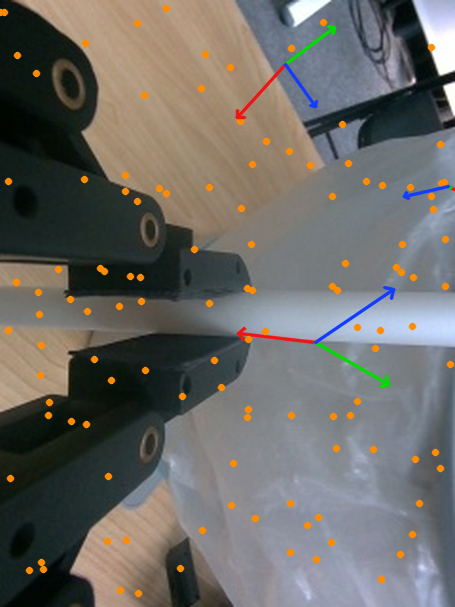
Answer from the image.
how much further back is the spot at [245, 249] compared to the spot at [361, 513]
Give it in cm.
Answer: about 5.3 cm
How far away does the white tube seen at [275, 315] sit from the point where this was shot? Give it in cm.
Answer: about 10.0 cm
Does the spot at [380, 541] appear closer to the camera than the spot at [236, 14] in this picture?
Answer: yes
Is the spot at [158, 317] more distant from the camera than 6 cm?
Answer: yes
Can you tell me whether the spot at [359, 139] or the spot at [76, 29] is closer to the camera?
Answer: the spot at [76, 29]
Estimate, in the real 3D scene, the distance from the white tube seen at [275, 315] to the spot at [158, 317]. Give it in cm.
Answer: about 3.2 cm
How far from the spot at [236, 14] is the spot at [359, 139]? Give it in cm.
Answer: about 57.5 cm
